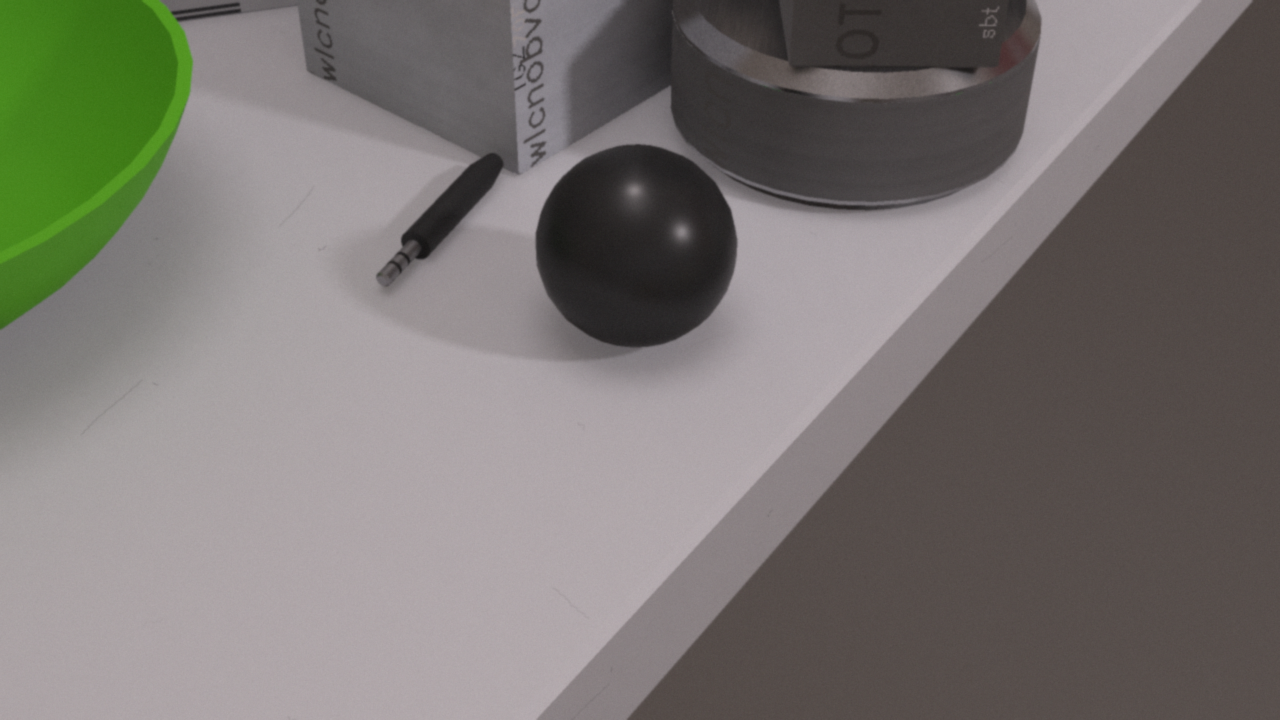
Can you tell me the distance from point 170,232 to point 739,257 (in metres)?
0.13

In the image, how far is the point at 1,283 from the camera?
27.9cm

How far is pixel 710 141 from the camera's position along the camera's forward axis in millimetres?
364

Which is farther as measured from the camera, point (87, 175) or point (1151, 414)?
point (1151, 414)

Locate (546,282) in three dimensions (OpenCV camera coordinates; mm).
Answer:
(-18, -15, 308)

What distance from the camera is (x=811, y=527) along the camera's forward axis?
5.007 ft

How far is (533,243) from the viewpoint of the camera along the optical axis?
1.147ft

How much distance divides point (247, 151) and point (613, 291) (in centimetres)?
12.5

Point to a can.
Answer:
(842,111)

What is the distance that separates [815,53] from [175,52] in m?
0.13

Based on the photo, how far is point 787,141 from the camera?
349 millimetres

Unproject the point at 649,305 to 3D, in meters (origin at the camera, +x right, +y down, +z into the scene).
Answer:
(0.002, -0.010, 0.299)

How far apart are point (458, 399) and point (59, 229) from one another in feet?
0.26

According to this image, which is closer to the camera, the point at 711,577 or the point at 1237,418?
the point at 711,577

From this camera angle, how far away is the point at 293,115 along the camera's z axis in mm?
391

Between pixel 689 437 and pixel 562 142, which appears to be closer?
pixel 689 437

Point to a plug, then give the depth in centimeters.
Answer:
[443,215], 34.7 centimeters

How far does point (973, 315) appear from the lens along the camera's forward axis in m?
0.37

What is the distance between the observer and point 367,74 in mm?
390
